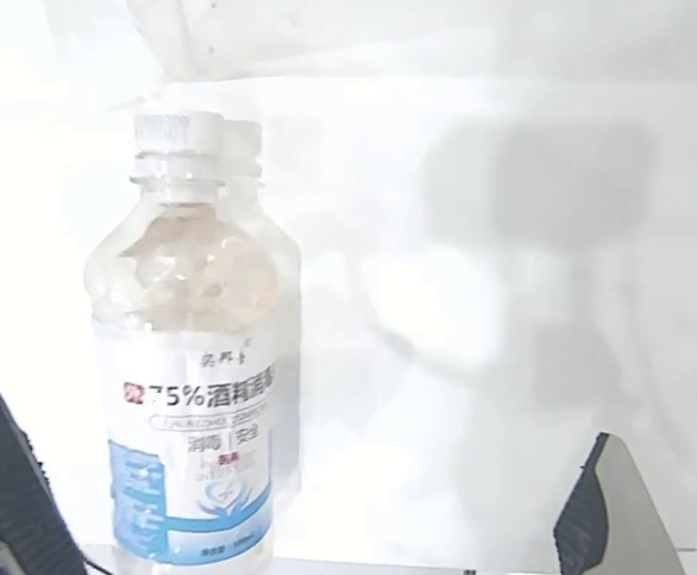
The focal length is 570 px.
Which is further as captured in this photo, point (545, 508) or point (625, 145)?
point (545, 508)

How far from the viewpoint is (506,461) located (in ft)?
0.770

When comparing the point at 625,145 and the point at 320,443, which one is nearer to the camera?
the point at 625,145

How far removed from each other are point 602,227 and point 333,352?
0.107 m

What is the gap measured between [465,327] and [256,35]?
12.7cm

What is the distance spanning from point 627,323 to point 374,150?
0.111 metres

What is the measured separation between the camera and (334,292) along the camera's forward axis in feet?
0.749

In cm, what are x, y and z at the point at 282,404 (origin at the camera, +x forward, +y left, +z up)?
(24.2, 2.8, -5.0)

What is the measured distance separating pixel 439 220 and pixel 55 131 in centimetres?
15.1

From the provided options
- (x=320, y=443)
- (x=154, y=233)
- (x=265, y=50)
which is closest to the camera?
(x=154, y=233)

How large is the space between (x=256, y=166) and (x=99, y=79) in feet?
0.217

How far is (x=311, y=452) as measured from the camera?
0.246 m

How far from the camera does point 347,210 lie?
22.1cm

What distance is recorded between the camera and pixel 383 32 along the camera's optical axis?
0.207m

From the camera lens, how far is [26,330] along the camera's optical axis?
0.248 metres

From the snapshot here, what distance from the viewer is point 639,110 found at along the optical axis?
20.2cm

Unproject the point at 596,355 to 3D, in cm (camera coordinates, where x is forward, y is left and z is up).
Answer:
(22.0, -9.4, -2.6)

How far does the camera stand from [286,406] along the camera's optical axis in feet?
0.794

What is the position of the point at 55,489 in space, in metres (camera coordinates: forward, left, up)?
(0.265, 0.150, -0.100)

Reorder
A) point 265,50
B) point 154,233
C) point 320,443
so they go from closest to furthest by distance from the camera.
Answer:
point 154,233
point 265,50
point 320,443

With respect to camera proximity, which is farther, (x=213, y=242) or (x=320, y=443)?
(x=320, y=443)

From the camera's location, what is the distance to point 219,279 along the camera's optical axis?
189 mm

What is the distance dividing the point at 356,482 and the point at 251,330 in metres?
0.097
